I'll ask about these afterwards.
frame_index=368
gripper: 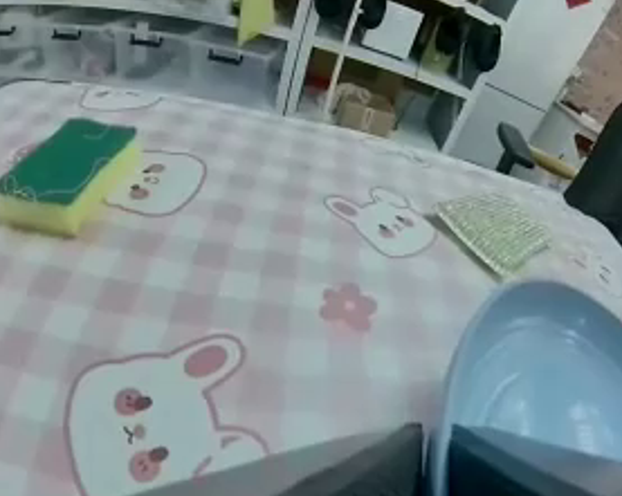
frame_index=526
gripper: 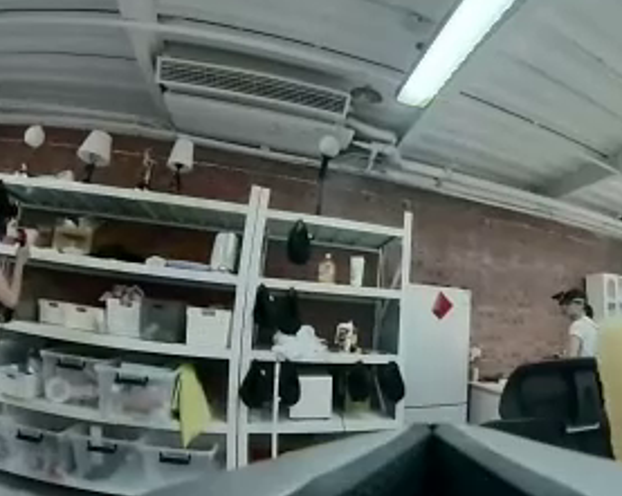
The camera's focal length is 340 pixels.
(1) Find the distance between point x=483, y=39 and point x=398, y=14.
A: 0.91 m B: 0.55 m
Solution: B
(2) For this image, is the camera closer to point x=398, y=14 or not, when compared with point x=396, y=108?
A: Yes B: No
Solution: A
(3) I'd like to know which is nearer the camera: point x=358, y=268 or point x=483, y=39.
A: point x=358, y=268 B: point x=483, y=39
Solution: B
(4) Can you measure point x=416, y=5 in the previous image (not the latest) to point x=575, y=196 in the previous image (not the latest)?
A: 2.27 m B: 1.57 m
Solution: B
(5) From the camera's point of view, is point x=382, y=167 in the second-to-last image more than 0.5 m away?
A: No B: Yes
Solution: A
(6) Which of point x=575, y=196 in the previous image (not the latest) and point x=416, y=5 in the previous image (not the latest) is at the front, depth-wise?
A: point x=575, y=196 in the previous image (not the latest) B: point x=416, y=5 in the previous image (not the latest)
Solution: A
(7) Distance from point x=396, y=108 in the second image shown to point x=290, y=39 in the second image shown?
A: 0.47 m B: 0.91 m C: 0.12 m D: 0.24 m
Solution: B
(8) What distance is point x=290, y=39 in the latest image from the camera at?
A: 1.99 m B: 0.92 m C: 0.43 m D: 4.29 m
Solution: A
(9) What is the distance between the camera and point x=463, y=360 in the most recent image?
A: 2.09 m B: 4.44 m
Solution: A
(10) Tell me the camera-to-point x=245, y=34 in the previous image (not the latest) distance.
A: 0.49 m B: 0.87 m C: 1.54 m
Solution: C
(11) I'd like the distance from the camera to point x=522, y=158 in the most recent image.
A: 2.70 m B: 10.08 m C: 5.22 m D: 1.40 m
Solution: A
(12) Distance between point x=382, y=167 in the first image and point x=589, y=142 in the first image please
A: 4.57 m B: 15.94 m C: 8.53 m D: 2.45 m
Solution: D
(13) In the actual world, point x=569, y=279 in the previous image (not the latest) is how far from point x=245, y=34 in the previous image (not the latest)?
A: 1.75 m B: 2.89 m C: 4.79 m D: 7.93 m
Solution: A
